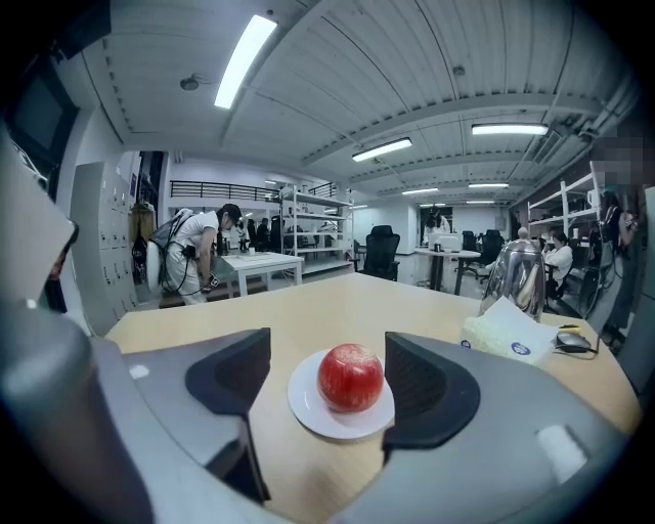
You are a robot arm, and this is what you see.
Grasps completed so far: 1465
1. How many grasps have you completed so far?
1465 grasps
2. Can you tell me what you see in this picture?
Between the two jaws of a gripper, a piece of fruit sits on a dish on a table, with a large workspace of desks, shelves, chairs and a few people behind it.
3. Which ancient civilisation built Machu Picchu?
The Inca
4. I'd like to know which is nearer the camera: the apple at pixel (350,377) or the surface at (287,128). Answer in a sentence.
Checking the apple at pixel (350,377) against the surface at (287,128), the one with less depth is the apple at pixel (350,377).
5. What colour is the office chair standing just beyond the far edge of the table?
Black
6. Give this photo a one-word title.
Workspace
